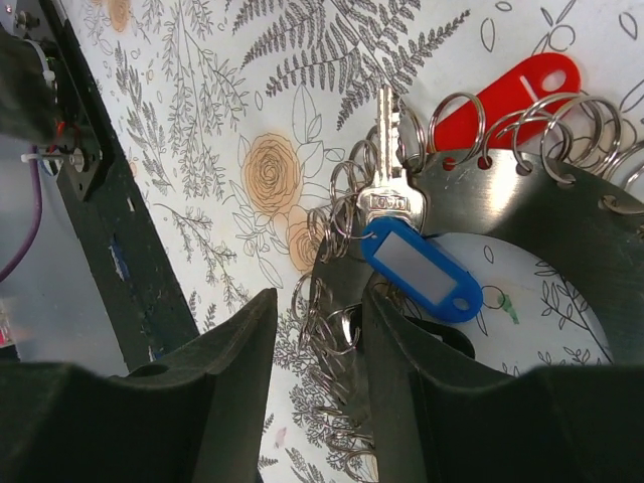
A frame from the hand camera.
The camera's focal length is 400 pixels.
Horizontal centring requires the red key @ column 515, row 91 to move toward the left.
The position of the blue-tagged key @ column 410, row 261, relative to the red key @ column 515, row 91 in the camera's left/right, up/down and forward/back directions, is 2.7 centimeters to the left, 5.2 centimeters down and 2.3 centimeters forward.
